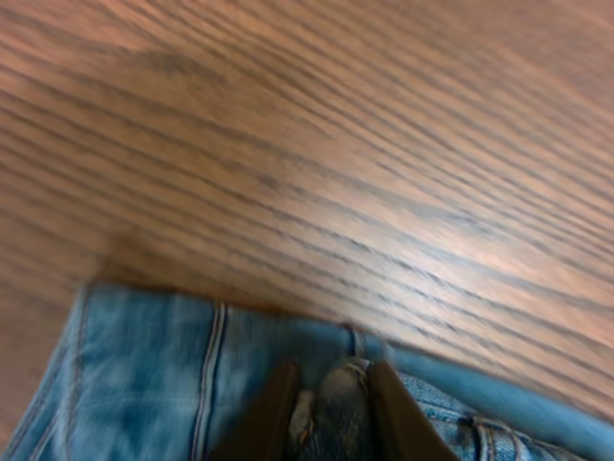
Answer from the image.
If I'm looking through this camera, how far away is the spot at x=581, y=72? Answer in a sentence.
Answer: The spot at x=581, y=72 sits about 5.6 in away.
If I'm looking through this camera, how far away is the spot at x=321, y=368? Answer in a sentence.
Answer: The spot at x=321, y=368 sits about 5.2 in away.
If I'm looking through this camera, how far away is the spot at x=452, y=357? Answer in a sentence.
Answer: The spot at x=452, y=357 sits about 5.5 in away.
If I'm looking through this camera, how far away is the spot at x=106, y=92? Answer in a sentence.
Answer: The spot at x=106, y=92 sits about 5.3 in away.
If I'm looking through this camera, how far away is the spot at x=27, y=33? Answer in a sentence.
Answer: The spot at x=27, y=33 sits about 5.2 in away.
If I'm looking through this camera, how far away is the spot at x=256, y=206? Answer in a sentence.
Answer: The spot at x=256, y=206 sits about 5.4 in away.
